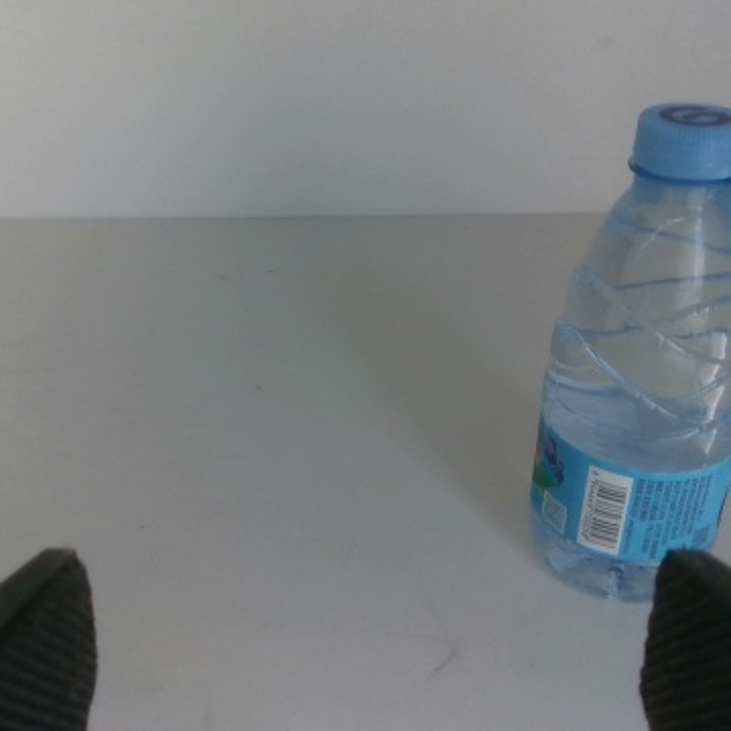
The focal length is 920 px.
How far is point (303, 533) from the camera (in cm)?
35.8
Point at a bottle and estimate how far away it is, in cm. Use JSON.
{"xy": [648, 382], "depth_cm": 27.2}
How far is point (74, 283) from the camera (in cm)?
55.8
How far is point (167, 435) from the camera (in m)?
0.416
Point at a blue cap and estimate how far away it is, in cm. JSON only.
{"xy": [695, 135], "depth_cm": 24.4}
